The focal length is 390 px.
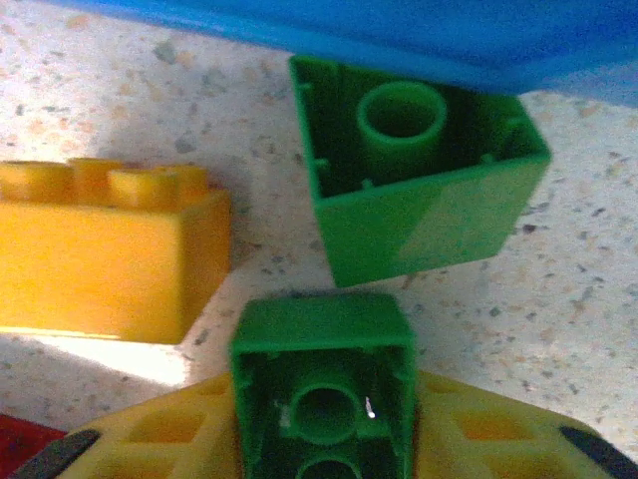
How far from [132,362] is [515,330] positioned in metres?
0.091

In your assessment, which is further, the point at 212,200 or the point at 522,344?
the point at 522,344

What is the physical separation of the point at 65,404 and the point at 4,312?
0.176 ft

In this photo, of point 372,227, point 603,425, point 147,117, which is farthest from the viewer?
point 603,425

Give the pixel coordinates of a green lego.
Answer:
(325,350)

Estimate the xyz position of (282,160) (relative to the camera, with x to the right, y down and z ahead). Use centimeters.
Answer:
(-0.8, -1.7, 7.9)

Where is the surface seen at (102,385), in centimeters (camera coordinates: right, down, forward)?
(-5.3, 3.4, 9.3)

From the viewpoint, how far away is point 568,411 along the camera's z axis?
9.7cm

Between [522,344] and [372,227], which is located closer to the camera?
[372,227]

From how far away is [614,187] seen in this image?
0.268 feet

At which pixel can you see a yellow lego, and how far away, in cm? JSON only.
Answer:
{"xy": [99, 259], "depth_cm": 5.2}

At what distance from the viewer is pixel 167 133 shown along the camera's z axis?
0.078 metres

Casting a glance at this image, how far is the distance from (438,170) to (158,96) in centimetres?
5.5

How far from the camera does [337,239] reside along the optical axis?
58mm

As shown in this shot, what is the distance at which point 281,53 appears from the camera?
2.92 inches

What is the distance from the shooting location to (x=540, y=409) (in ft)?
0.225

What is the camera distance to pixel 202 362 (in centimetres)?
9.2

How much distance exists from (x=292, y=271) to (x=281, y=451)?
0.127 feet

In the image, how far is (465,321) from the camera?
0.090 meters
